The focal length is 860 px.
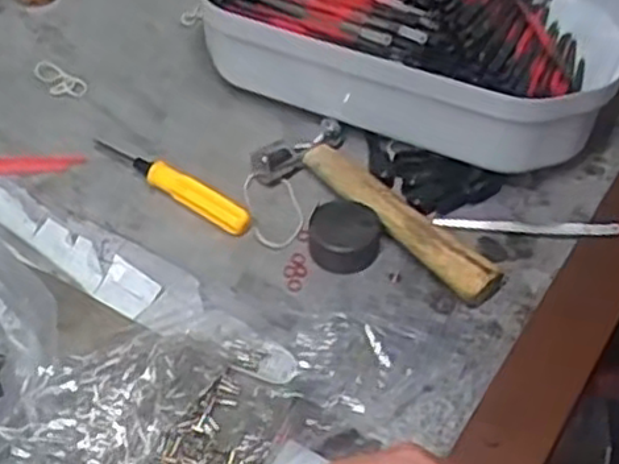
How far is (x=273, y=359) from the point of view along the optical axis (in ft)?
1.43

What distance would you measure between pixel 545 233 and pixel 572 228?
1.5cm

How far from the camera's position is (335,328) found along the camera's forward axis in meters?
0.44

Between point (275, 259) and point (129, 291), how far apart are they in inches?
3.25

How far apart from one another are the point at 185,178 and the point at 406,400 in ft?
0.61

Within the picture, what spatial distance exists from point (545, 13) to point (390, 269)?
0.25 metres

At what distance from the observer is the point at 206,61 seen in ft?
1.95

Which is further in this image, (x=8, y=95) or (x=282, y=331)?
(x=8, y=95)

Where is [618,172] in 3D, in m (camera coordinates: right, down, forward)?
(0.187, -0.036, 0.532)

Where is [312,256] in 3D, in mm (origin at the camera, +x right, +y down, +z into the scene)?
(2, 14, 479)

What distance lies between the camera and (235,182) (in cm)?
52.5

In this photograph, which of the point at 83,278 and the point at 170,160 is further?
the point at 170,160

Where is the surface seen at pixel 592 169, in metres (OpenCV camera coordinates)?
(0.172, -0.038, 0.533)

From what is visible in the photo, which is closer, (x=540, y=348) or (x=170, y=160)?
(x=540, y=348)

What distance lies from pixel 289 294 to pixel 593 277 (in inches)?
6.44

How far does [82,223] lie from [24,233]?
3.4 centimetres

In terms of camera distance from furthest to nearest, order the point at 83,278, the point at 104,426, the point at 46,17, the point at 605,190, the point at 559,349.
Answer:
the point at 46,17, the point at 605,190, the point at 83,278, the point at 559,349, the point at 104,426

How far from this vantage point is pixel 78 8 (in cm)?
64.6

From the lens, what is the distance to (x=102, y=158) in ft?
1.75

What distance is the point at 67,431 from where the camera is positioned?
1.197 ft

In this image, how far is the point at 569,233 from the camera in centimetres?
49.5

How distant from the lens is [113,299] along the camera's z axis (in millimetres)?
459

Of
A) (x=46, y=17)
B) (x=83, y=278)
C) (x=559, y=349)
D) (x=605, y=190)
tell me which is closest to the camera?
(x=559, y=349)
